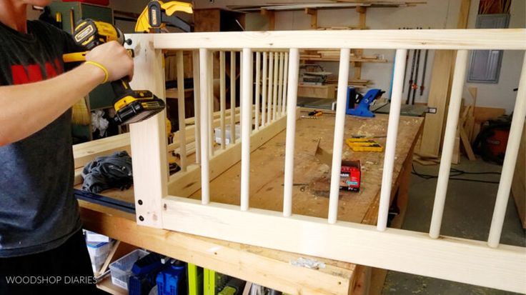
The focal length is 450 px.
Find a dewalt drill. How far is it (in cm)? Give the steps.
Pixel: (121, 87)
Edge pixels: (81, 20), (145, 118)
Apparent span = sqrt((145 - 81)**2 + (118 - 20)**2) = 117 px
Physical span ~ 21.6 cm
Depth = focal length * physical span / apparent span = 450 * 21.6 / 117 = 83.1 cm
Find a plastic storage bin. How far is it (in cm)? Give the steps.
Pixel: (125, 268)
Edge pixels: (113, 283), (139, 249)
Apparent span = sqrt((139 - 113)**2 + (283 - 249)**2) = 43 px
Physical span ~ 15.1 cm
Depth = focal length * physical span / apparent span = 450 * 15.1 / 43 = 158.0 cm
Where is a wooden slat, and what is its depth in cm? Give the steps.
Pixel: (449, 143)
Edge pixels: (433, 237), (463, 50)
Apparent span = sqrt((463 - 433)**2 + (237 - 50)**2) = 189 px
Physical span ~ 32.0 cm
Depth = focal length * physical span / apparent span = 450 * 32.0 / 189 = 76.2 cm
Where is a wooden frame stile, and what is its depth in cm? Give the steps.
Pixel: (149, 136)
Edge pixels: (146, 33), (151, 226)
Apparent span = sqrt((151 - 146)**2 + (226 - 33)**2) = 193 px
Physical span ~ 40.1 cm
Depth = focal length * physical span / apparent span = 450 * 40.1 / 193 = 93.5 cm
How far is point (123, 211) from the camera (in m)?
1.052
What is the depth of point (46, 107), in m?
0.713
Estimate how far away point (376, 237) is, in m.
0.829
